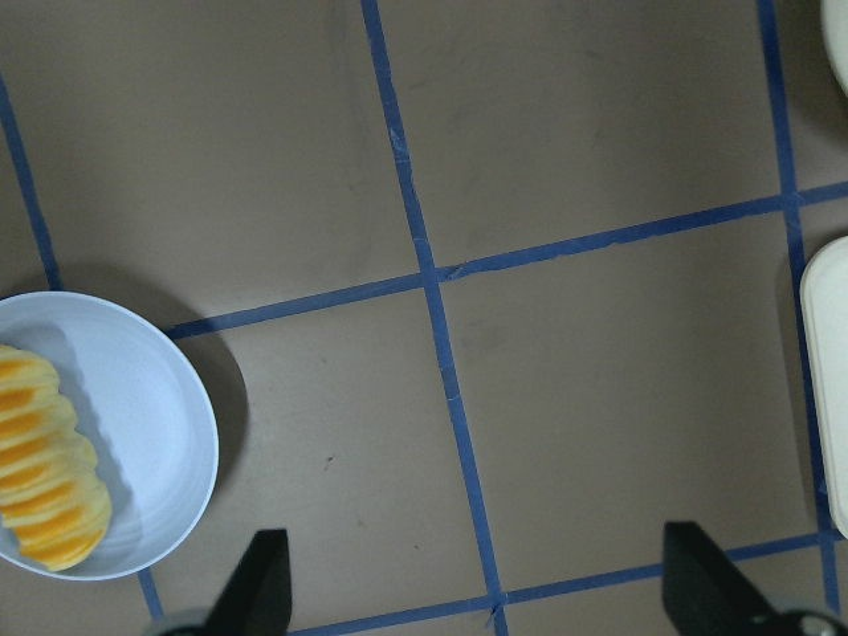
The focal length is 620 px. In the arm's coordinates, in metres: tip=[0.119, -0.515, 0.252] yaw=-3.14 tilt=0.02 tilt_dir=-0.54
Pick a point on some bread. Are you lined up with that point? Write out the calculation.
Bread: at (54, 497)
Going straight down, the gripper lands at: (452, 365)
Error right in the picture ≈ -0.256 m
Error up in the picture ≈ -0.075 m
Picture right, in the arm's axes = (cos(yaw), sin(yaw)) = (cos(-3.14), sin(-3.14)) = (-1.000, -0.002)
Picture up, in the arm's axes = (-sin(yaw), cos(yaw)) = (0.002, -1.000)
Move = error right × picture right + error up × picture up = -0.256 × (-1.000, -0.002) + (-0.075) × (0.002, -1.000) = (0.256, 0.076) m
Target = tip + move = (0.119, -0.515) + (0.256, 0.076) = (0.375, -0.439) m
Distance to move = √(0.256² + 0.076²) = 0.267 m
Lined up (within 0.02 m)? 0.267 ≥ 0.02, so no
